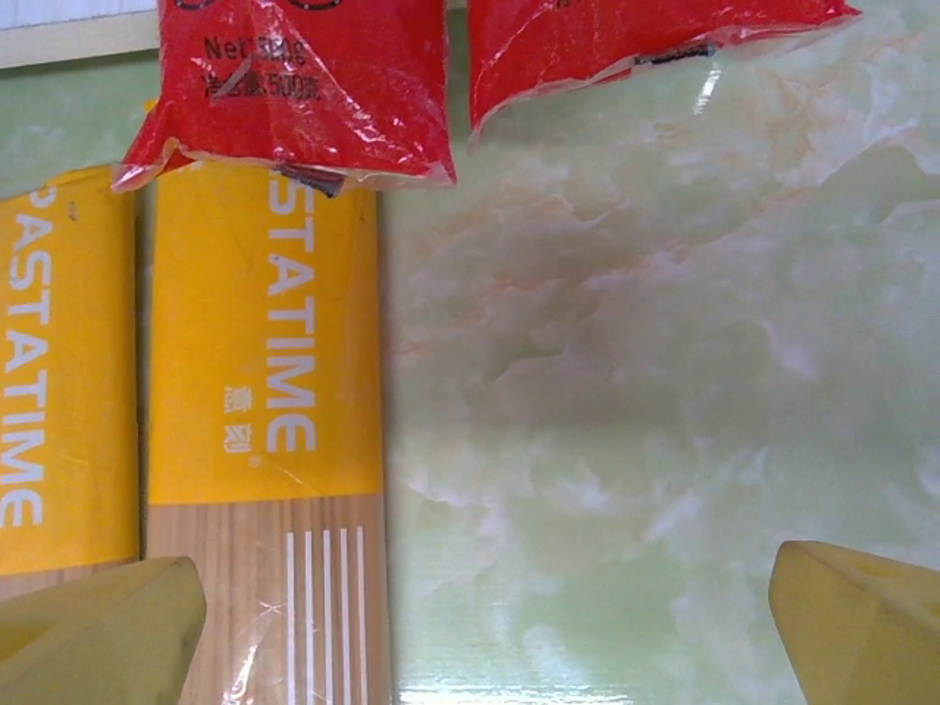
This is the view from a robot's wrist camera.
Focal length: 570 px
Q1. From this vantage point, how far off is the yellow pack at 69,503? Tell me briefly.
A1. Roughly 0.194 m.

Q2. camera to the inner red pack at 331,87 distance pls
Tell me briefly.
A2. Roughly 0.137 m from the viewpoint.

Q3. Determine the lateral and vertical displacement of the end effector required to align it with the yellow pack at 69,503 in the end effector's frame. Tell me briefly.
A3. The gripper should go 0.140 m left and 0.056 m down.

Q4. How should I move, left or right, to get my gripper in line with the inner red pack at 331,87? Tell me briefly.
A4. My answer: left.

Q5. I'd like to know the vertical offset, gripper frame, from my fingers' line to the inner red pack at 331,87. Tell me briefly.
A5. Target offset 0.073 m up.

